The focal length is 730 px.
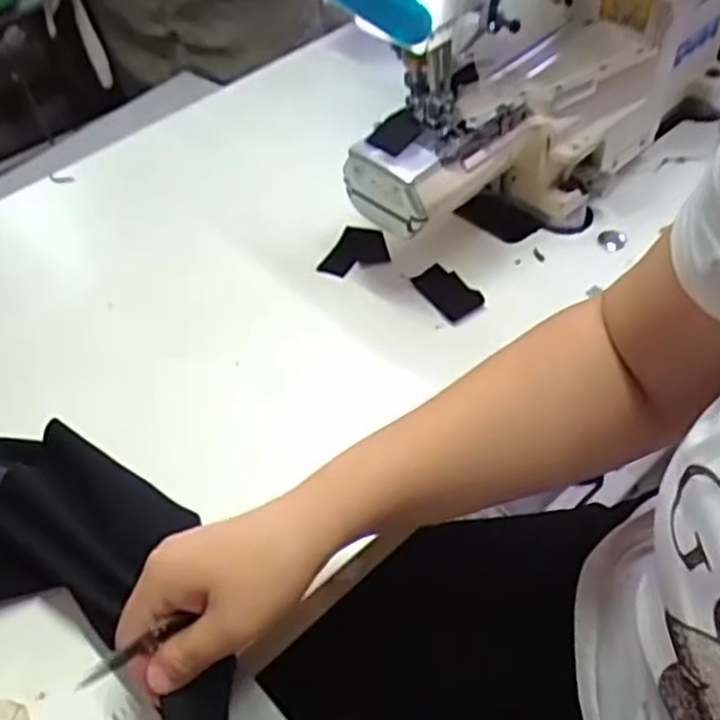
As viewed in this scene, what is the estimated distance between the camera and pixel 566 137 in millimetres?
576

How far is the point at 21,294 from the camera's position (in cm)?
91.6

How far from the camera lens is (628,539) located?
498 millimetres

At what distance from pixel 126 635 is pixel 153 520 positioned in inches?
4.22

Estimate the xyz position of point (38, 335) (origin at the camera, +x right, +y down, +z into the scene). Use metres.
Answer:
(-0.424, -0.032, 0.968)

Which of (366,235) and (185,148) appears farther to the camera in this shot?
(185,148)

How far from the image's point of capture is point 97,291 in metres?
0.896

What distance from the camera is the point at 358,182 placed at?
56.5 centimetres

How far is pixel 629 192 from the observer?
664 millimetres

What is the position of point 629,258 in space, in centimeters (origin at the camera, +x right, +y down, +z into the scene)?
(22.7, -8.6, 61.7)

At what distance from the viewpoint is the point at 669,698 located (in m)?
0.353

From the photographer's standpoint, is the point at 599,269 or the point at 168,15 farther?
the point at 168,15

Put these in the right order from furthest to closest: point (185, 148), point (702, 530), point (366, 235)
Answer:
point (185, 148), point (366, 235), point (702, 530)

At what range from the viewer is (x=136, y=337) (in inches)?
37.69

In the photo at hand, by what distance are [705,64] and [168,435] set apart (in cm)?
84.2

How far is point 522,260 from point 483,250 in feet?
0.114

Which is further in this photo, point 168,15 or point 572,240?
point 168,15

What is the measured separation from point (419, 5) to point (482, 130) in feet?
0.447

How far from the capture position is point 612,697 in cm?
43.6

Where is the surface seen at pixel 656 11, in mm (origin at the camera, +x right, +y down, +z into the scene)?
(228, -268, 565)

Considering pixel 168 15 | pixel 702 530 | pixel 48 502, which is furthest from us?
pixel 168 15

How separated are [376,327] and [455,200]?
122 millimetres

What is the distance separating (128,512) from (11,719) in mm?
128
